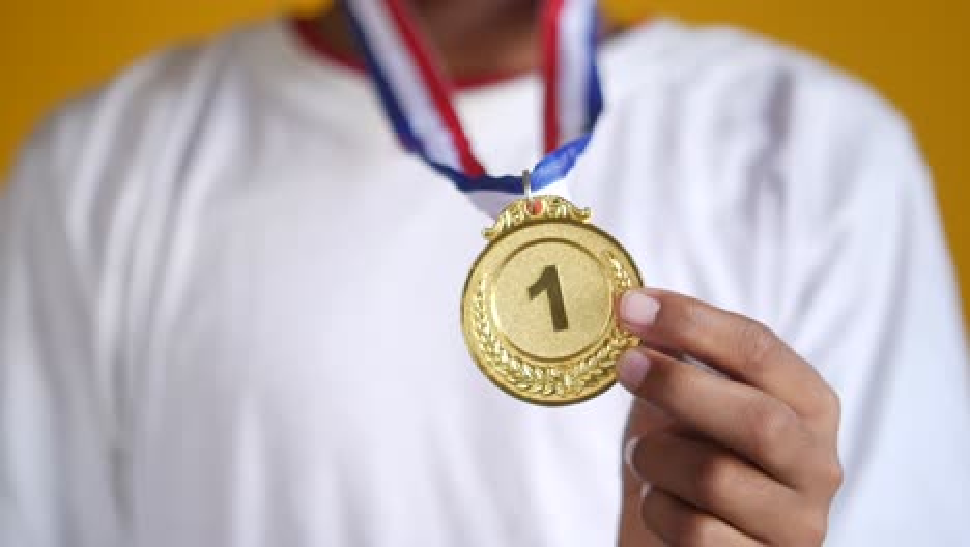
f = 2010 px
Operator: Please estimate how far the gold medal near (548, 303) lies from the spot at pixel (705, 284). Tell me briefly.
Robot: Around 7 inches.
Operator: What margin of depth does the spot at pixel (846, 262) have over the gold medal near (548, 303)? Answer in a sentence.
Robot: The spot at pixel (846, 262) is farther by 7 inches.
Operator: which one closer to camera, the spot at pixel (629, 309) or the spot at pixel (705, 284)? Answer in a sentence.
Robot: The spot at pixel (629, 309) is closer to the camera.
